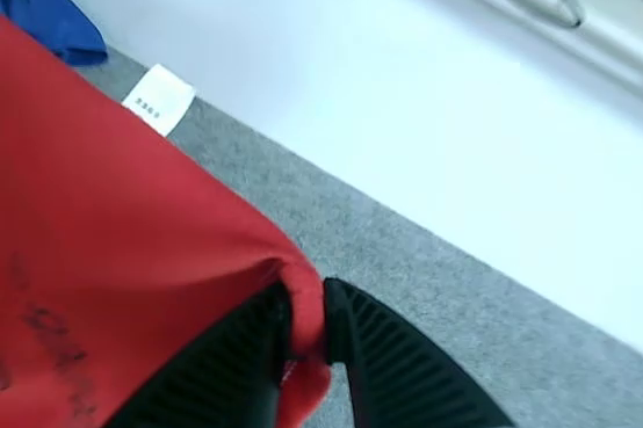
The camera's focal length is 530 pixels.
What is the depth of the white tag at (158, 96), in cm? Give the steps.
True span ≈ 5.5 cm
Endpoints: (139, 81), (182, 115)
Span in pixels = √((182 − 139)² + (115 − 81)²) = 55 px
Distance from the camera = focal length × true span ÷ span in pixels = 530 × 5.5 ÷ 55 = 53.0 cm
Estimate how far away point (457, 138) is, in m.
0.453
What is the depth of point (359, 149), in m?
0.502
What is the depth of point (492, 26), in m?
0.381
